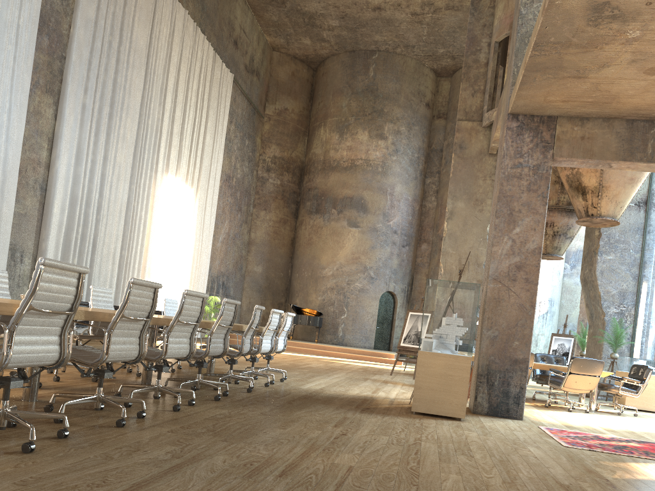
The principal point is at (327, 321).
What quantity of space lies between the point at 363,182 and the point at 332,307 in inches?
190

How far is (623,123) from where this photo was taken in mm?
6929

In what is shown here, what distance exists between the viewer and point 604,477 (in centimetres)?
409

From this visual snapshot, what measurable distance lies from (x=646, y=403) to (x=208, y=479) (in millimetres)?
10497

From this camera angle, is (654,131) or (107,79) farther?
(107,79)

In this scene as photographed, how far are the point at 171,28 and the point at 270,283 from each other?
1042 cm

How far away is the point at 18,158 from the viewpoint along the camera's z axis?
9.58m

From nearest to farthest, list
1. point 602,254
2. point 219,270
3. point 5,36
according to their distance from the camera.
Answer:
1. point 5,36
2. point 602,254
3. point 219,270

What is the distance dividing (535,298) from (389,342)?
1481 cm

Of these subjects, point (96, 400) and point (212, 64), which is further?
point (212, 64)

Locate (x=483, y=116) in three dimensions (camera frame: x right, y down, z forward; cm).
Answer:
(389, -512, 1404)

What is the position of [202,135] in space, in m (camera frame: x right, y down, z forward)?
(-3.66, -5.46, 16.46)

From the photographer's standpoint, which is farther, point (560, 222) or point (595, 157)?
point (560, 222)

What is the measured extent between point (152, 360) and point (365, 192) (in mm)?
17517

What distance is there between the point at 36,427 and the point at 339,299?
17776 mm

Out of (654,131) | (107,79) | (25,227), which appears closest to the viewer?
(654,131)

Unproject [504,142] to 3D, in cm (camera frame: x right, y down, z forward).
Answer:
(226, -229, 718)

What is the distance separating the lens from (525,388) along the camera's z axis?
276 inches

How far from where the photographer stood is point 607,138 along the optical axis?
6.96 metres

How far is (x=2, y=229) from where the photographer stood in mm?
9359

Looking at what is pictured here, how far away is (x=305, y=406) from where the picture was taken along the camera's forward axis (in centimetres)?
590

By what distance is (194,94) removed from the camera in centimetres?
1564

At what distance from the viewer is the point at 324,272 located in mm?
21339
